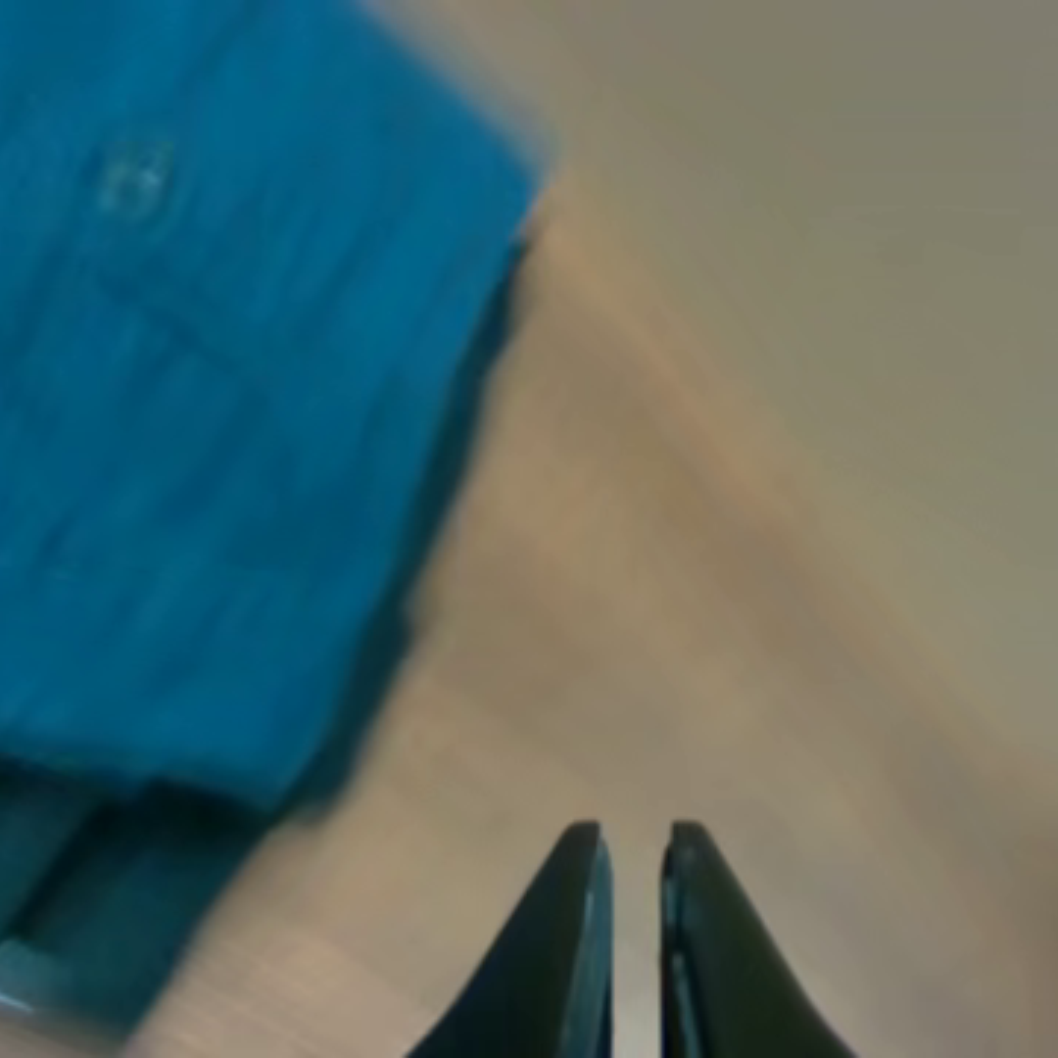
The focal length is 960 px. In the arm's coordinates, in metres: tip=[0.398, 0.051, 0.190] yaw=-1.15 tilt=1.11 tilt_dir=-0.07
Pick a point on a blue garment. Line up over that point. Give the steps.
Blue garment: pixel (110, 224)
Spot straight below the gripper: (114, 927)
Offset right in the picture ≈ -0.046 m
Offset up in the picture ≈ 0.133 m
Picture right, in the arm's axes = (cos(yaw), sin(yaw)) = (cos(-1.15), sin(-1.15)) = (0.408, -0.913)
Picture up, in the arm's axes = (-sin(yaw), cos(yaw)) = (0.913, 0.408)
Move = offset right * picture right + offset up * picture up = -0.046 * (0.408, -0.913) + 0.133 * (0.913, 0.408) = (0.103, 0.096) m
Target = tip + move = (0.398, 0.051) + (0.103, 0.096) = (0.501, 0.147) m
Length of the move = sqrt(0.103^2 + 0.096^2) = 0.141 m
Lined up before the move (within 0.02 m)? 0.141 >= 0.02, so no
